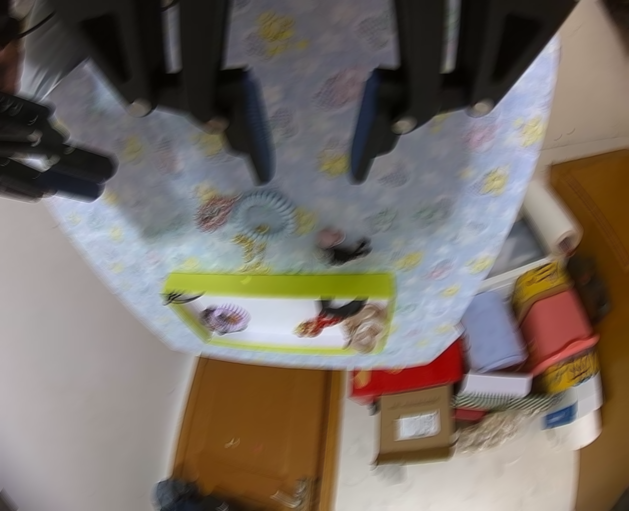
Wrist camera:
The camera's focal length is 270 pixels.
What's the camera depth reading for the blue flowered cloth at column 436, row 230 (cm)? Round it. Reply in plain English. The blue flowered cloth at column 436, row 230 sits about 22 cm away.
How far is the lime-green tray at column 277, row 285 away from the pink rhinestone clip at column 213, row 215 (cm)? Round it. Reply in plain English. Roughly 10 cm.
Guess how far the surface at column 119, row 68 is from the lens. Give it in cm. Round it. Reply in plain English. Looks like 4 cm.
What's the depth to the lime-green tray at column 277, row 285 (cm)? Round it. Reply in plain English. Maybe 28 cm.
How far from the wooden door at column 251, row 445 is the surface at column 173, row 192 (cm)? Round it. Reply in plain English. About 116 cm.
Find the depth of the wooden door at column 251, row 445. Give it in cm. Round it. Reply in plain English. Roughly 93 cm.
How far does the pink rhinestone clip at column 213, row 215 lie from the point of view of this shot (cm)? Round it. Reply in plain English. The pink rhinestone clip at column 213, row 215 sits about 23 cm away.
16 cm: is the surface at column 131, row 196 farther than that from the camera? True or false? true
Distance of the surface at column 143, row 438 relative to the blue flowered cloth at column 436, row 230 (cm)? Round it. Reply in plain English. Roughly 161 cm in a straight line.
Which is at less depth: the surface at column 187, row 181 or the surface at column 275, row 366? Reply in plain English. The surface at column 187, row 181 is the nearer one.
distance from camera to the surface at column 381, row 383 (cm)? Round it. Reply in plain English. Maybe 80 cm.
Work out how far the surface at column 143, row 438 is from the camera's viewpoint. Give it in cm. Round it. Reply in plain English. Maybe 94 cm.
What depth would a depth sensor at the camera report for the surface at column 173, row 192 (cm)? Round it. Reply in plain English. The camera is 22 cm from the surface at column 173, row 192.
